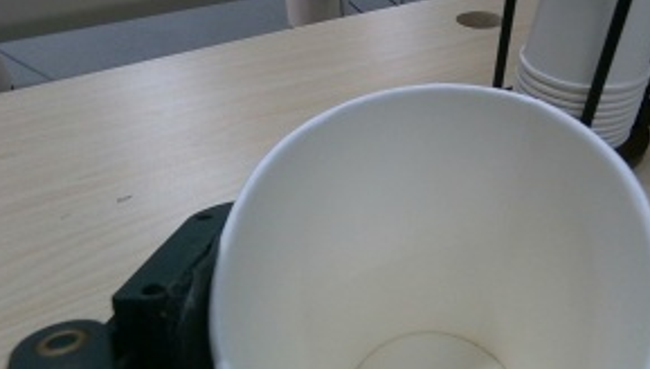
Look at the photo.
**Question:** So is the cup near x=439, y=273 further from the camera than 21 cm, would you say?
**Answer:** no

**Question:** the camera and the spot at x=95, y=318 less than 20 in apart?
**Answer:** yes

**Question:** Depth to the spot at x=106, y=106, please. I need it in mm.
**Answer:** 400 mm

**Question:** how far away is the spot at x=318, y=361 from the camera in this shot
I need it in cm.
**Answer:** 11.4 cm

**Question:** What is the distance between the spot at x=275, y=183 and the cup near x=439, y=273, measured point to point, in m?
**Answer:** 0.060 m

